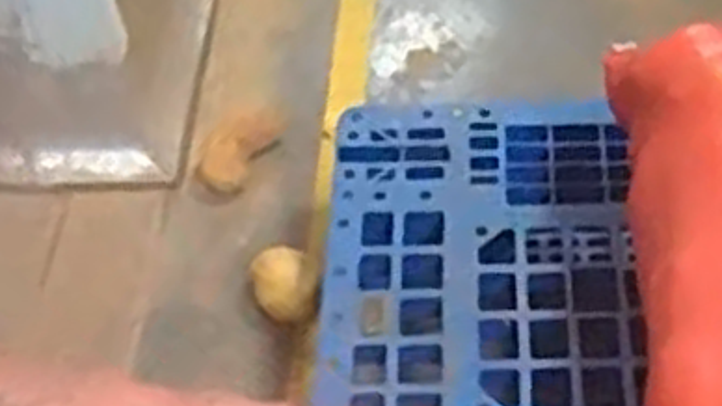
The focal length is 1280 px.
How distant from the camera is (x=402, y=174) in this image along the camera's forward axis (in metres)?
1.284

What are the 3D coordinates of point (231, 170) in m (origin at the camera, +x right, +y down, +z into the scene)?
(-0.148, -0.037, 1.494)

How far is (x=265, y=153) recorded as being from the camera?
1517 millimetres

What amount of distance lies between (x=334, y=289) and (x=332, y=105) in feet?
1.247

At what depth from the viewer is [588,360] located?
1.103m

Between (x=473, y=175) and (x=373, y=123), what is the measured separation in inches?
5.00

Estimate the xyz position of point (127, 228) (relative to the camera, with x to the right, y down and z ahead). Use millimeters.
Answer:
(-270, 30, 1507)

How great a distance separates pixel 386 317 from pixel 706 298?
0.359 m

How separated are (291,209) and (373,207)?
0.217 m

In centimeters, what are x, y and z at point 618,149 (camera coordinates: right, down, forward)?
(25.7, -5.3, 126.9)

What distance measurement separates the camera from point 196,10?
5.689 feet

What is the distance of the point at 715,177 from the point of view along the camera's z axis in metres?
0.973

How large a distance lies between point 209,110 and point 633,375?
71.7 centimetres

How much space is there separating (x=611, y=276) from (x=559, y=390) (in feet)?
0.465

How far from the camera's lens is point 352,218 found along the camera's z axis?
125.5 cm

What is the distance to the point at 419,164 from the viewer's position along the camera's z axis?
128.5cm

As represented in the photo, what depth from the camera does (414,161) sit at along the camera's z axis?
4.231ft

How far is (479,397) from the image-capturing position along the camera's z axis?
1.099m
